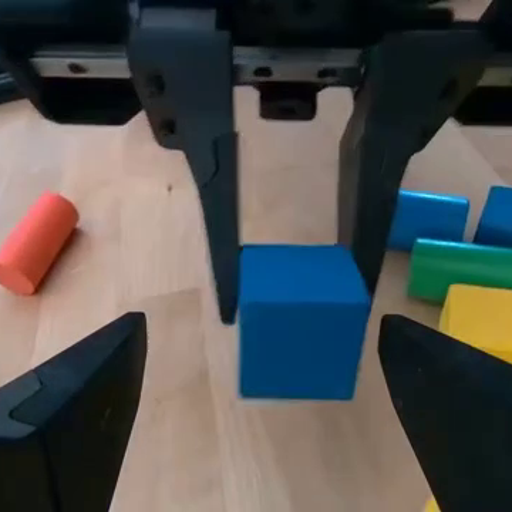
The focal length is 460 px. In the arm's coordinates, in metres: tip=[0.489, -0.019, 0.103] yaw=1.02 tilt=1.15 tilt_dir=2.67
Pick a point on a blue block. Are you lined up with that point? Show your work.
Blue block: pixel (303, 296)
Where the gripper would land if lowered straight down: (266, 341)
Offset right in the image ≈ 0.010 m
Offset up in the image ≈ 0.004 m
Image right, in the arm's axes = (cos(yaw), sin(yaw)) = (cos(1.02), sin(1.02)) = (0.523, 0.852)
Image up, in the arm's axes = (-sin(yaw), cos(yaw)) = (-0.852, 0.523)
Move = offset right × image right + offset up × image up = 0.010 × (0.523, 0.852) + 0.004 × (-0.852, 0.523) = (0.002, 0.011) m
Goal = tip + move = (0.489, -0.019) + (0.002, 0.011) = (0.491, -0.008) m
Length of the move = √(0.002² + 0.011²) = 0.011 m
Lined up (within 0.02 m)? 0.011 < 0.02, so yes
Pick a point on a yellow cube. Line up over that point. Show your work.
Yellow cube: pixel (487, 320)
Where the gripper would land if lowered straight down: (266, 341)
Offset right in the image ≈ 0.083 m
Offset up in the image ≈ 0.049 m
Image right, in the arm's axes = (cos(yaw), sin(yaw)) = (cos(1.02), sin(1.02)) = (0.523, 0.852)
Image up, in the arm's axes = (-sin(yaw), cos(yaw)) = (-0.852, 0.523)
Move = offset right × image right + offset up × image up = 0.083 × (0.523, 0.852) + 0.049 × (-0.852, 0.523) = (0.002, 0.096) m
Goal = tip + move = (0.489, -0.019) + (0.002, 0.096) = (0.491, 0.077) m
Length of the move = √(0.002² + 0.096²) = 0.096 m
Lined up already (within 0.02 m)? 0.096 ≥ 0.02, so no
